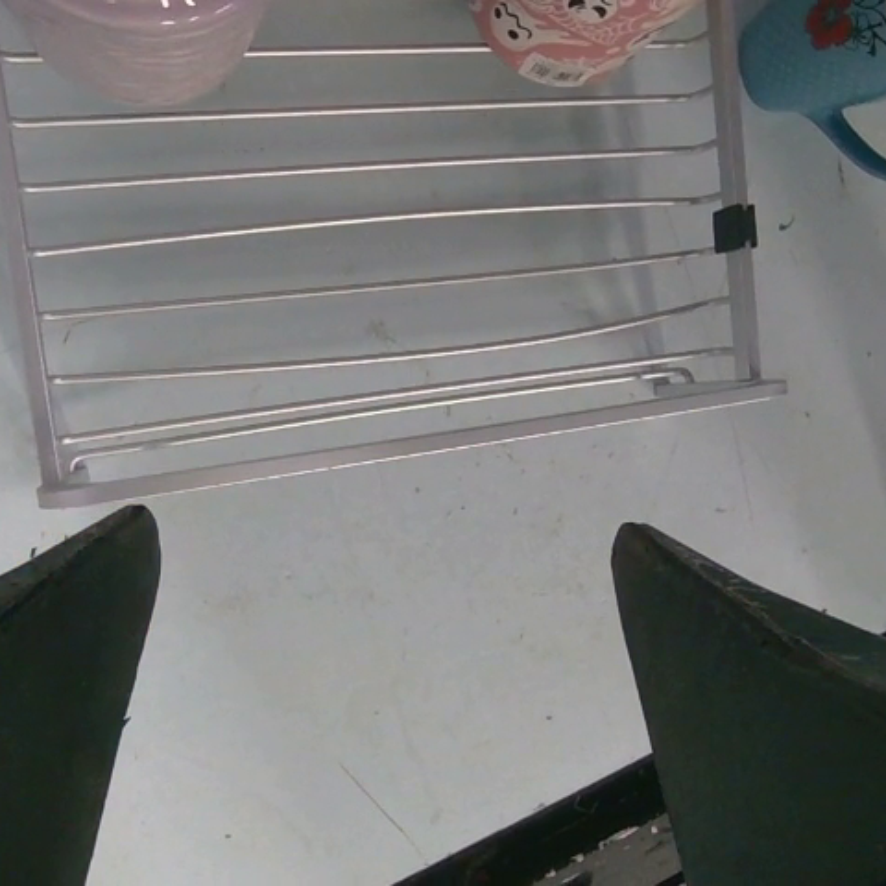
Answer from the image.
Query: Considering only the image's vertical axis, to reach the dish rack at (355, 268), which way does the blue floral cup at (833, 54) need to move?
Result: down
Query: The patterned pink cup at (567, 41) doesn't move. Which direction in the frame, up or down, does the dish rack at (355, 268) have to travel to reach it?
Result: up
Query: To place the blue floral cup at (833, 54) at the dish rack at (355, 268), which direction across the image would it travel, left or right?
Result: left
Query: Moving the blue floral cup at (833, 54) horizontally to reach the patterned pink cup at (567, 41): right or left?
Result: left
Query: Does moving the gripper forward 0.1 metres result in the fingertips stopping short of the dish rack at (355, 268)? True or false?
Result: true
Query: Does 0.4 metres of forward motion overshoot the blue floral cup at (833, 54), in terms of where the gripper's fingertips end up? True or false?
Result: true
